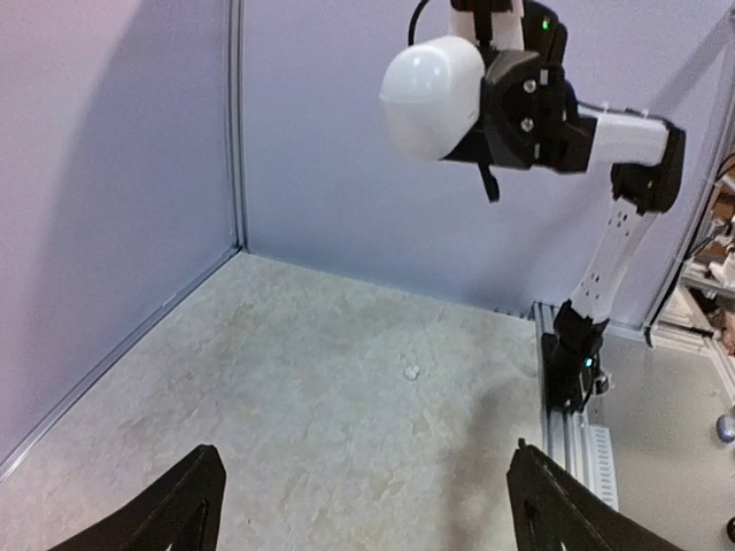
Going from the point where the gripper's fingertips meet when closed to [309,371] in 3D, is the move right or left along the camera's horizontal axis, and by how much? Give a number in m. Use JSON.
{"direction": "left", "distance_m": 0.091}

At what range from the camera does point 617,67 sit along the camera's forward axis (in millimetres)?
540

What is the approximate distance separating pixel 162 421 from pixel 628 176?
75.0cm

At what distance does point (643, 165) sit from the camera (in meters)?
0.412

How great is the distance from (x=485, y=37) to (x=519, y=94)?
0.174 ft

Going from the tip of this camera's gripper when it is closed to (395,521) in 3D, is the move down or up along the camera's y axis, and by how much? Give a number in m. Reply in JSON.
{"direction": "down", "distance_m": 0.255}

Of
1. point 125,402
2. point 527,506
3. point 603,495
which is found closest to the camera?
point 527,506

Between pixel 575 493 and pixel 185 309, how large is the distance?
0.769 meters

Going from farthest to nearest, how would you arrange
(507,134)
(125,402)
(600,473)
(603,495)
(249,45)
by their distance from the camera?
(249,45), (125,402), (600,473), (603,495), (507,134)

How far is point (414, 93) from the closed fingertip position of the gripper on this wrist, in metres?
0.105

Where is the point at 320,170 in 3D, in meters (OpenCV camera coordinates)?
(-0.096, -0.220, 0.834)

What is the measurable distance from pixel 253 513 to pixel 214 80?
0.794 m

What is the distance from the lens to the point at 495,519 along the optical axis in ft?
1.346

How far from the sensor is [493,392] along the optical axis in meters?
0.603

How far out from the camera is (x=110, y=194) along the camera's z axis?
1.788 ft

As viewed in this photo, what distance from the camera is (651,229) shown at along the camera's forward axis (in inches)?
25.94

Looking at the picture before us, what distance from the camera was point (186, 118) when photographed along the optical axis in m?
0.678

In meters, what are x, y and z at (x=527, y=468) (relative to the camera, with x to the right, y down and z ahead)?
(0.042, 0.051, 0.086)

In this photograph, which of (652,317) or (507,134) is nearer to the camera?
(507,134)

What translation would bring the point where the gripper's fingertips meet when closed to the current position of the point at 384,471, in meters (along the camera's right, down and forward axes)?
(0.025, 0.215, 0.380)

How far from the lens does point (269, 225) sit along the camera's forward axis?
94.9 cm

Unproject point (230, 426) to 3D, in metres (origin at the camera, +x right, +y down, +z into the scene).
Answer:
(-0.194, 0.225, 0.510)

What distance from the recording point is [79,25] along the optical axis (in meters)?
0.379

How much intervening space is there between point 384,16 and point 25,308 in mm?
780

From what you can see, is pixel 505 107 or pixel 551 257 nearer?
pixel 505 107

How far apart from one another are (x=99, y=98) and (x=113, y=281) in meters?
0.313
